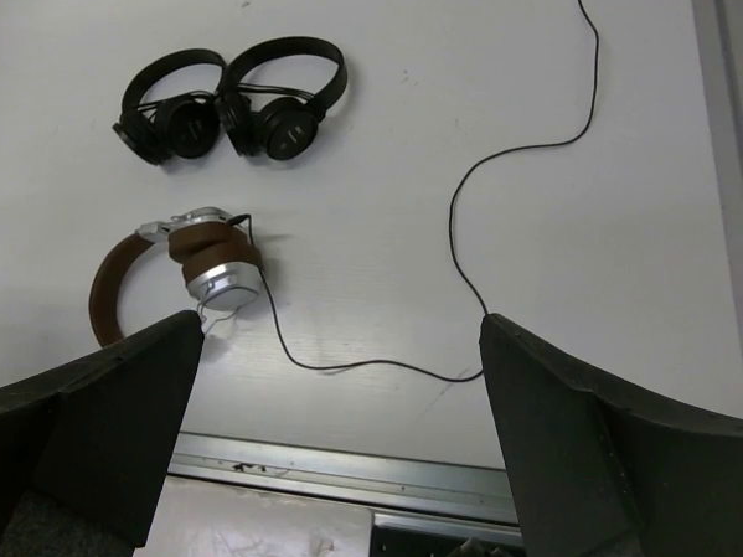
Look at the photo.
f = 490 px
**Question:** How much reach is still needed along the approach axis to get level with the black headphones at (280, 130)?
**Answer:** approximately 349 mm

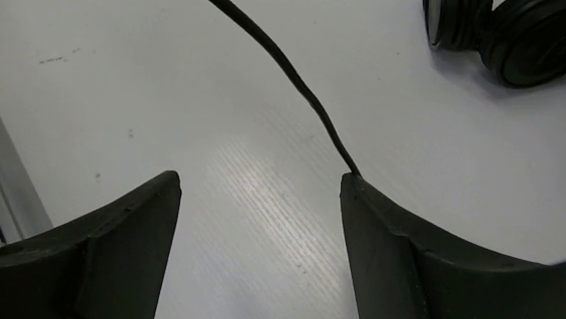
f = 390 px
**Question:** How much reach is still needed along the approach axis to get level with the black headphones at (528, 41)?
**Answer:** approximately 115 mm

